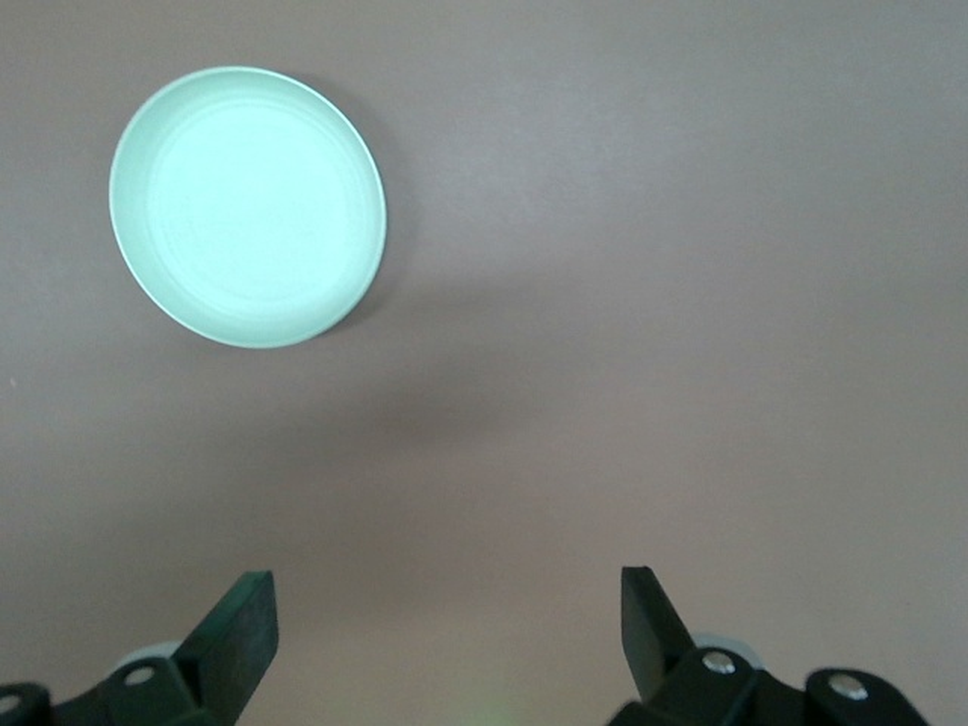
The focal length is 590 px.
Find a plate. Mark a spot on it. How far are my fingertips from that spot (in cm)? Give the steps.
Where the fingertips would meet: pixel (449, 578), depth ≈ 16.4 cm
Plate: pixel (247, 189), depth ≈ 50.0 cm
Ahead = object depth − fingertip depth = 50.0 − 16.4 = 33.6 cm
Right of the fingertips ≈ -19.6 cm
Down from the fingertips ≈ -21.0 cm
Total distance = √(ahead² + right² + down²) = √(33.6² + (-19.6)² + (-21.0)²) = 44.2 cm
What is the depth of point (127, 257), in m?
0.49
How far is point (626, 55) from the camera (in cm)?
48.8
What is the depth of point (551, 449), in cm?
57.1
